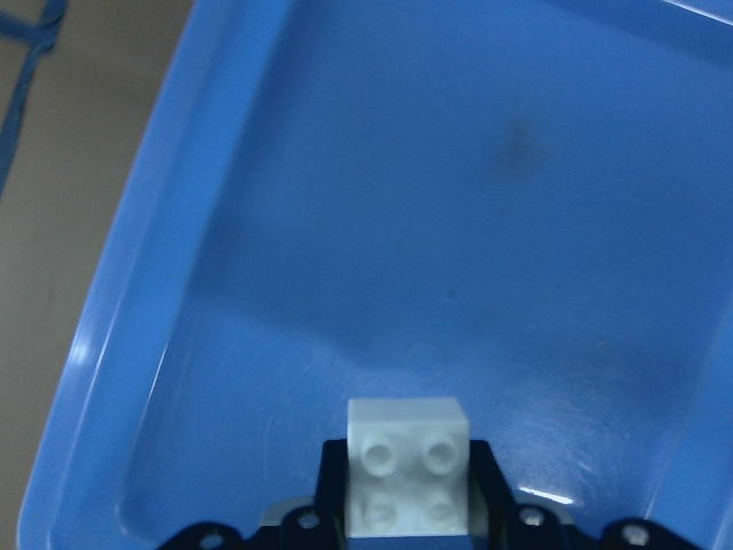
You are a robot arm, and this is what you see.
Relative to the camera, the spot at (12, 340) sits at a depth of 240 millimetres.
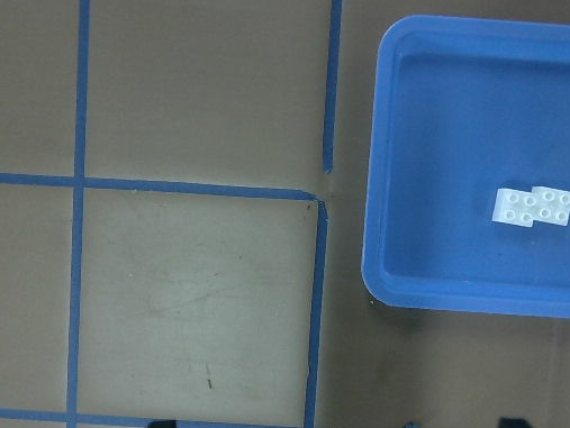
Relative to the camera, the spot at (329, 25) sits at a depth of 505 millimetres.
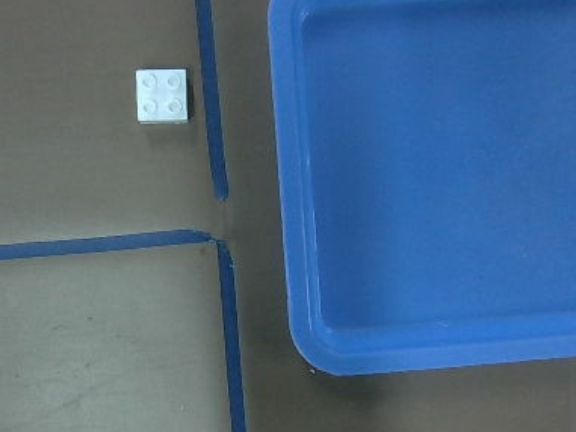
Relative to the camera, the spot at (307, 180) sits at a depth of 481 millimetres.
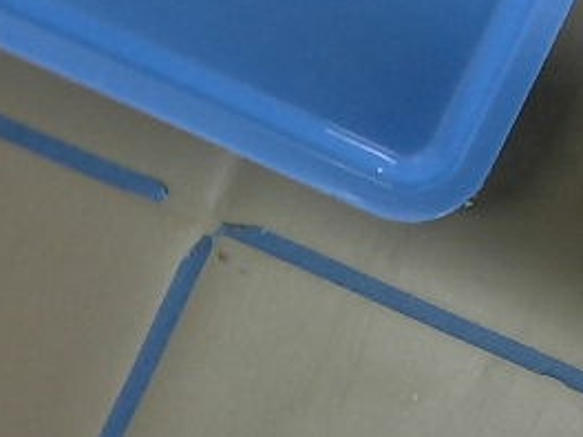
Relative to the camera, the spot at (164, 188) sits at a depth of 472 millimetres.
